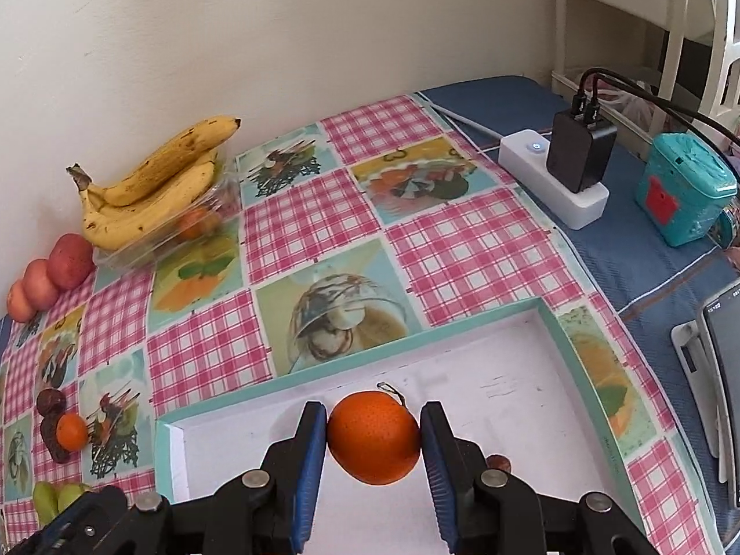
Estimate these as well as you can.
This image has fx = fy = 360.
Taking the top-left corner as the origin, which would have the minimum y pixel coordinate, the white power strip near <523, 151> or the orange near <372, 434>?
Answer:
The white power strip
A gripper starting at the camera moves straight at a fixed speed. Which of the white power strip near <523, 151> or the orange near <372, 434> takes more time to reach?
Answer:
The white power strip
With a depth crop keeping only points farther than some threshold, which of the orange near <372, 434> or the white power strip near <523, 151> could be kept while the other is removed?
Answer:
The white power strip
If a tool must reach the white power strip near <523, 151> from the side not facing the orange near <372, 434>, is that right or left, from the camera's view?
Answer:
Right
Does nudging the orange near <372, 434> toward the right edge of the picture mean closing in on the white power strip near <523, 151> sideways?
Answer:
Yes
